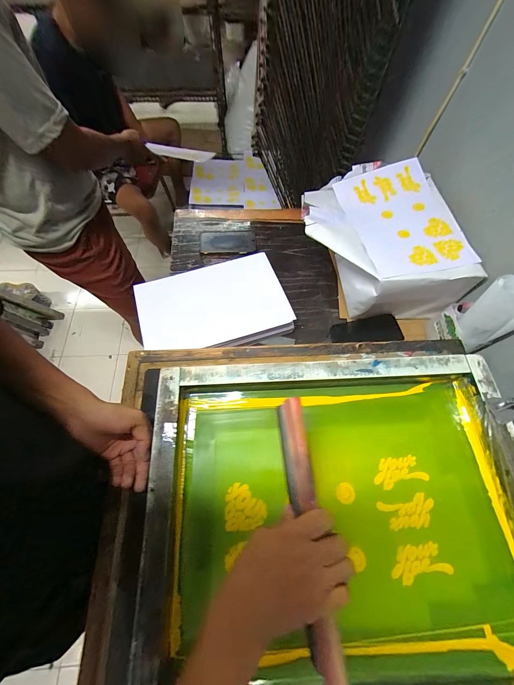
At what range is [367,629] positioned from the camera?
32.2 centimetres

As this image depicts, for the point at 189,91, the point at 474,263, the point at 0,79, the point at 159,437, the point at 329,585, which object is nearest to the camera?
the point at 329,585

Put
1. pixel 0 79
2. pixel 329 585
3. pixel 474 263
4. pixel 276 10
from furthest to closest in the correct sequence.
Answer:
1. pixel 276 10
2. pixel 474 263
3. pixel 0 79
4. pixel 329 585

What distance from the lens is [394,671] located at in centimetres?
30.5

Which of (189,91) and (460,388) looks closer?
(460,388)

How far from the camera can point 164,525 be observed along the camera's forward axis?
0.343m

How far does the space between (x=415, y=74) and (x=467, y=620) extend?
1106 mm

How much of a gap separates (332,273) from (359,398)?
1.371 ft

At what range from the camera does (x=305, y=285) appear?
73.5 cm

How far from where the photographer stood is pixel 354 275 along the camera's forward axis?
600 millimetres

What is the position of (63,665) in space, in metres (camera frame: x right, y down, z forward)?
(-0.686, 1.148, 0.950)

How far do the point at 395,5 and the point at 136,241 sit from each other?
1617mm

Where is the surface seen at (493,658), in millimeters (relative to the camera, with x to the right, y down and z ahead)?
(275, 368, 311)

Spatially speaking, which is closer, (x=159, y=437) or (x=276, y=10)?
(x=159, y=437)

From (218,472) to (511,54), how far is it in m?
0.992

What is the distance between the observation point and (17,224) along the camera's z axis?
0.668 metres

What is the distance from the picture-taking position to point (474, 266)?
54.5 cm

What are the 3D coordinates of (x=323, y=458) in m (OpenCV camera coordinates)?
(0.102, 0.177, 0.407)

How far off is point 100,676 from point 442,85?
1.358 metres

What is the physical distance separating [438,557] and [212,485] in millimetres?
314

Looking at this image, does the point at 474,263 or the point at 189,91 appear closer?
the point at 474,263

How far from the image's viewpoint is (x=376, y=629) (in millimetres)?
322

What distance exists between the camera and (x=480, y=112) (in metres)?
0.647
